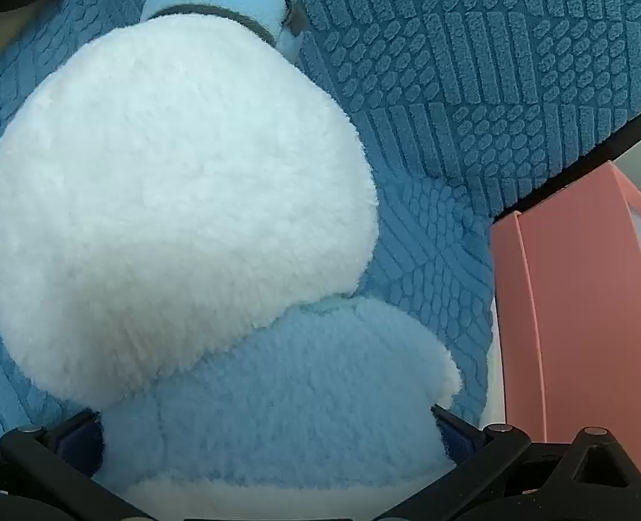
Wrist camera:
For this image, determine the depth of point (429,266).
=> approximately 28.5 centimeters
For this image, determine the depth of point (614,222).
=> approximately 22.5 centimeters
For this image, determine the depth of point (502,5).
=> approximately 23.5 centimeters
For this image, determine the depth of point (425,10).
=> approximately 25.1 centimeters
For this image, determine the depth of point (481,400).
=> approximately 26.6 centimeters
For this image, determine the depth of point (584,68).
=> approximately 24.5 centimeters
